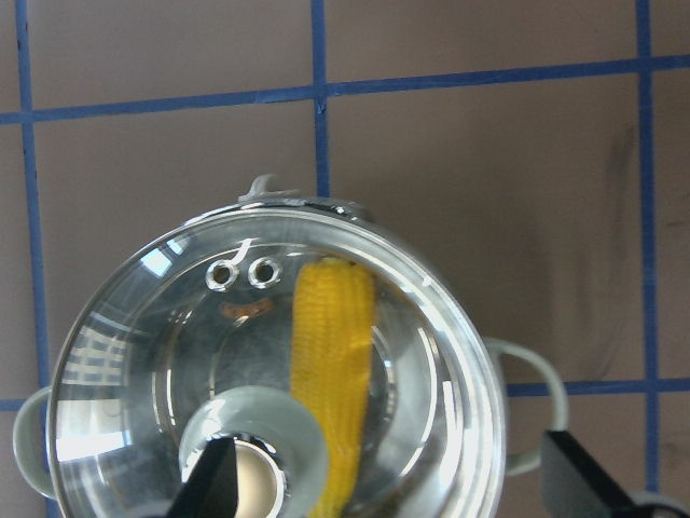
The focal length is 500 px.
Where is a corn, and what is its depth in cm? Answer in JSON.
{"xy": [334, 288], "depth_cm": 29.1}
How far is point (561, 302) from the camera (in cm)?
37.3
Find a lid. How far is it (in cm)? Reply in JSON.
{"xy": [278, 326], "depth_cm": 35.8}
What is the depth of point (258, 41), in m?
0.39
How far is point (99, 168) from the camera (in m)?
0.40
